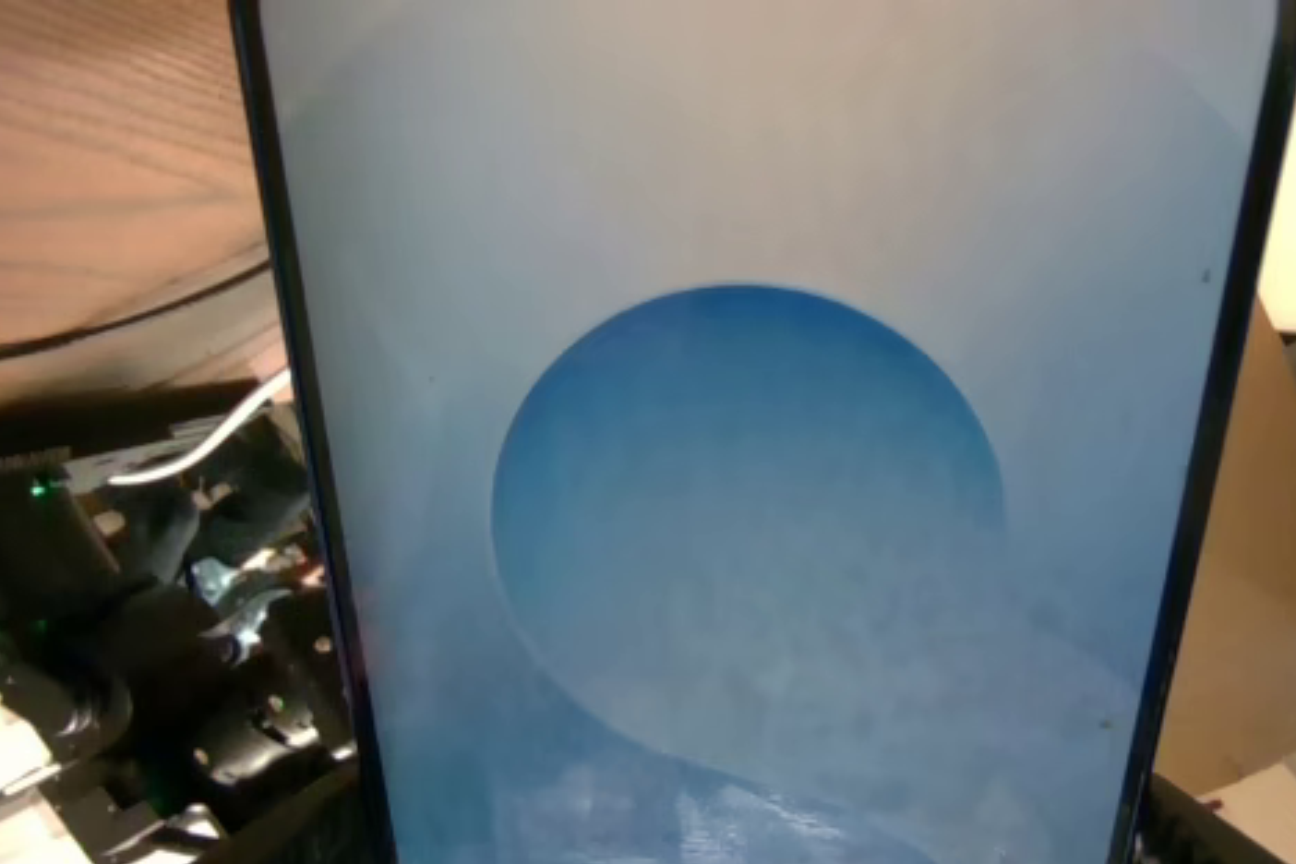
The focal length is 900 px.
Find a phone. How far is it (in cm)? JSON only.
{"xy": [765, 278], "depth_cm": 7.0}
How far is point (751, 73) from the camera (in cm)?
6.5
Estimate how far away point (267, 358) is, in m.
0.592
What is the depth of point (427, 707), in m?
0.084
